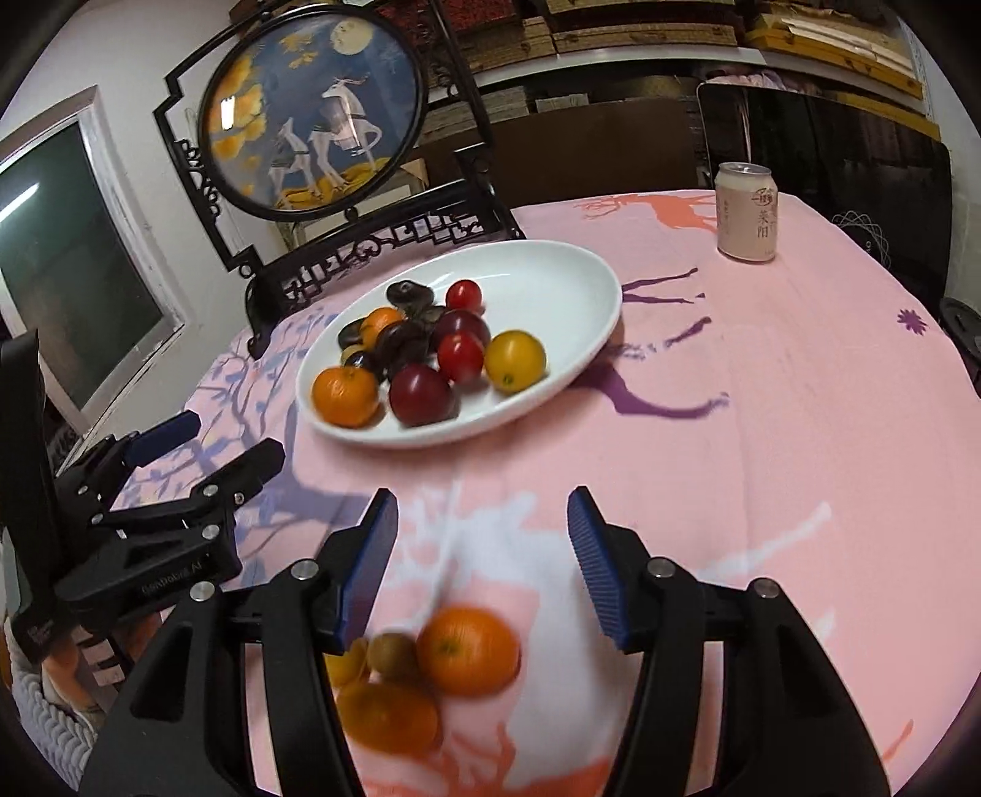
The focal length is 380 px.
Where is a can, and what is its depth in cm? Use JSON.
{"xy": [747, 195], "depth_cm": 23.4}
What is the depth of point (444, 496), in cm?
19.8
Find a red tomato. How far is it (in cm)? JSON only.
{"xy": [461, 352], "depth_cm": 22.0}
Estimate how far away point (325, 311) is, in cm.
45.1
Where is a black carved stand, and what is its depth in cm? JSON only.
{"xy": [461, 211], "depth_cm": 44.7}
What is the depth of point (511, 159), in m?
0.971
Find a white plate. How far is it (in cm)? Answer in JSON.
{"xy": [557, 292], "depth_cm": 30.1}
